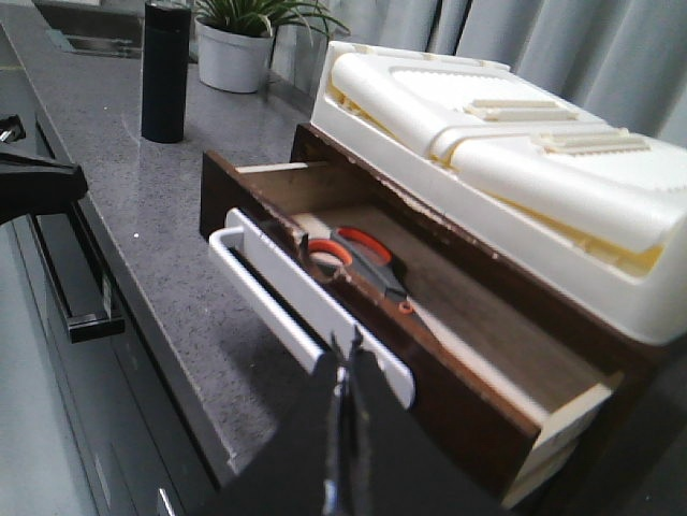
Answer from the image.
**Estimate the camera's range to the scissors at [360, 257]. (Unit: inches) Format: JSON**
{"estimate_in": 17.1}

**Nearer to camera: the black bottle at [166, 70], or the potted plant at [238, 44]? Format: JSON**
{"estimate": "black bottle"}

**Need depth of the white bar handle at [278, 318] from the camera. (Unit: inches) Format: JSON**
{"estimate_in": 11.8}

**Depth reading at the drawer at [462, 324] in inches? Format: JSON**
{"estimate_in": 15.9}

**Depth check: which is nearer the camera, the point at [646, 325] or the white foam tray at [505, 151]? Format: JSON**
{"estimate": "point at [646, 325]"}

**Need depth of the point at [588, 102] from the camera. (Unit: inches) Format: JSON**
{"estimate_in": 32.0}

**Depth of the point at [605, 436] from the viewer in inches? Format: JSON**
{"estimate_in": 11.1}

